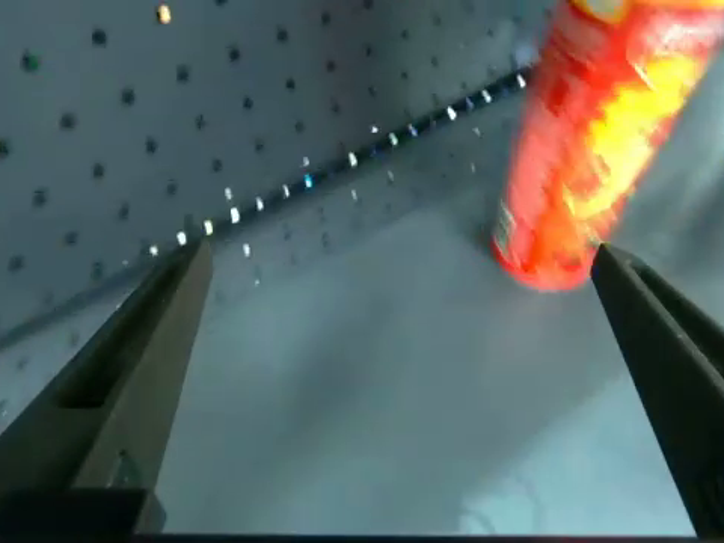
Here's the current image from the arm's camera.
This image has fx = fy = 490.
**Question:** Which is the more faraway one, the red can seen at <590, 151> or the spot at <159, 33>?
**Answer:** The red can seen at <590, 151>

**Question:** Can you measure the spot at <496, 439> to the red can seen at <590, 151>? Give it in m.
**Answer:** 0.13 meters

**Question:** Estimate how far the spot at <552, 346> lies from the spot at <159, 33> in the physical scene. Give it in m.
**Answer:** 0.22 meters

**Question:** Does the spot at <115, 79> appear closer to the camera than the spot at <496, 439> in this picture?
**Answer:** Yep

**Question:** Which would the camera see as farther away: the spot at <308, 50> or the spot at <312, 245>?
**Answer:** The spot at <312, 245>

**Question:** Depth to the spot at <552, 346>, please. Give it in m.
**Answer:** 0.25 meters

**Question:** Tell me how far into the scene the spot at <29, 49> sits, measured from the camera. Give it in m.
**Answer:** 0.15 meters

